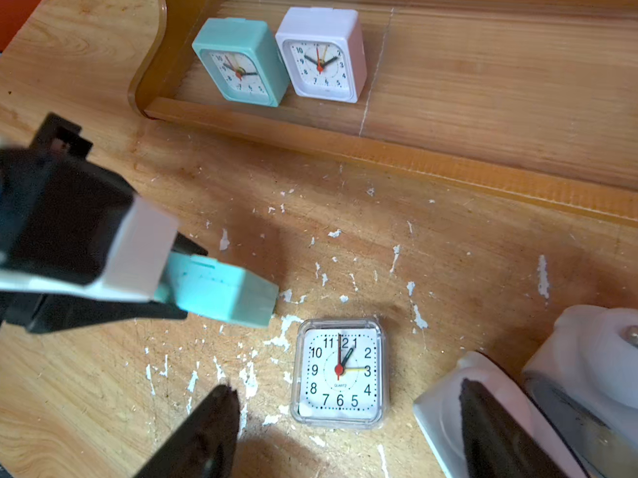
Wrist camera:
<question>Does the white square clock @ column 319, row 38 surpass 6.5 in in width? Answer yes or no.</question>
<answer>no</answer>
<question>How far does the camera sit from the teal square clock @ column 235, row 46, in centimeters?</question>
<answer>25.6 cm</answer>
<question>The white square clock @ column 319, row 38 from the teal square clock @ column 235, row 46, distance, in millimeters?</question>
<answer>68 mm</answer>
